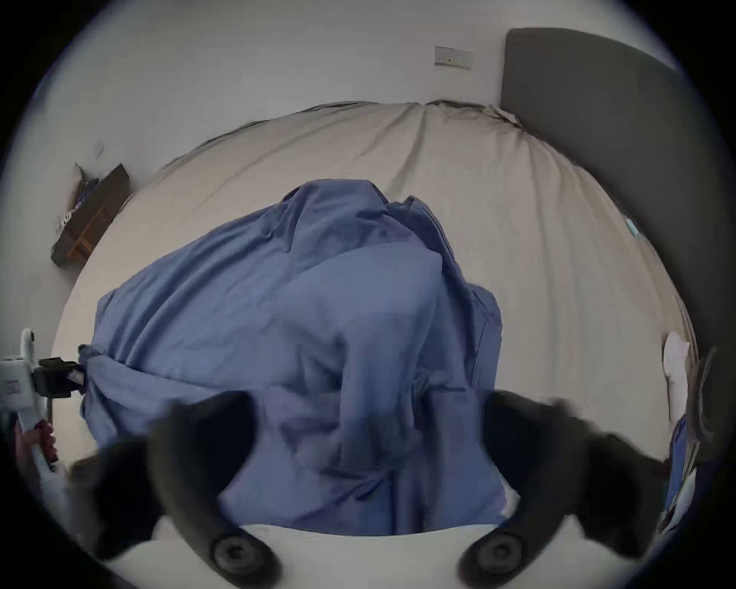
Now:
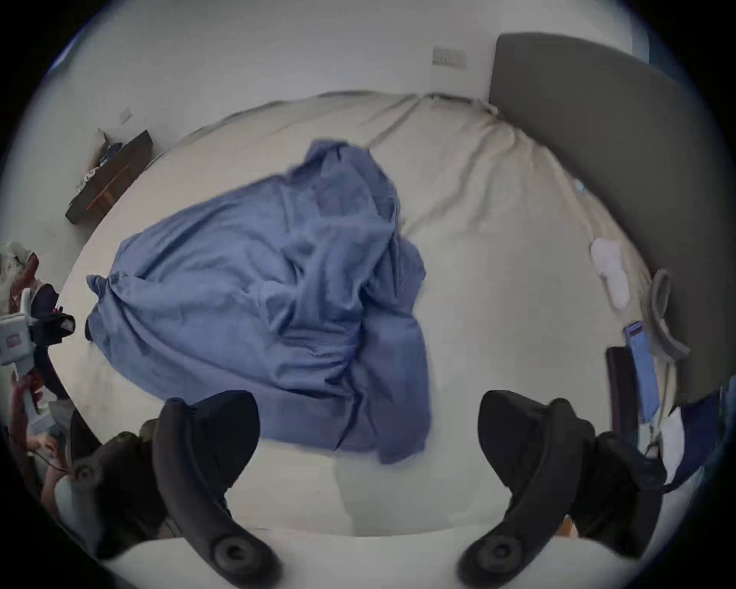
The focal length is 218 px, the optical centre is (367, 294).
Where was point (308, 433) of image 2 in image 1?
out of view
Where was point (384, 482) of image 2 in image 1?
out of view
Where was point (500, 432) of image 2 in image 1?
on the gripper
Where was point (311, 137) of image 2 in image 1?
[291, 180]
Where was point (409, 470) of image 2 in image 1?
out of view
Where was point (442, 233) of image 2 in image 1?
hidden
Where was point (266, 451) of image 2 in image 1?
out of view
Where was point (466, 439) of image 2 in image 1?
out of view
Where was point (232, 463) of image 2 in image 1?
on the gripper
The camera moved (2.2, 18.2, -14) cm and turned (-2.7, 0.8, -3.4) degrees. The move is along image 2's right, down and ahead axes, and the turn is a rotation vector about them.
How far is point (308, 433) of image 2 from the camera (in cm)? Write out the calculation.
Same point in image 1: out of view, so can't triangulate
Depth ≈ 14.8 cm
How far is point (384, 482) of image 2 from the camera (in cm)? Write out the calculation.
Same point in image 1: out of view, so can't triangulate
Depth ≈ 13.1 cm
